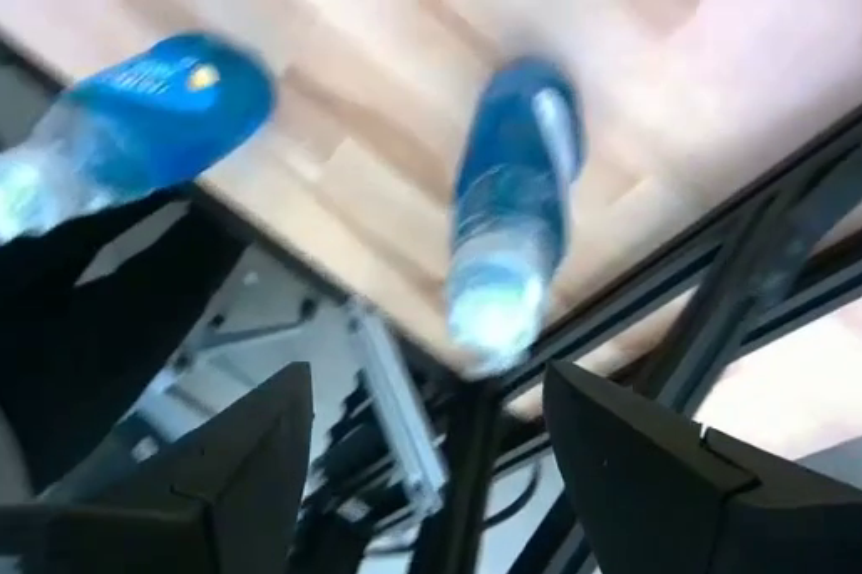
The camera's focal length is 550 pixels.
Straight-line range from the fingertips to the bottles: 5.8 cm.
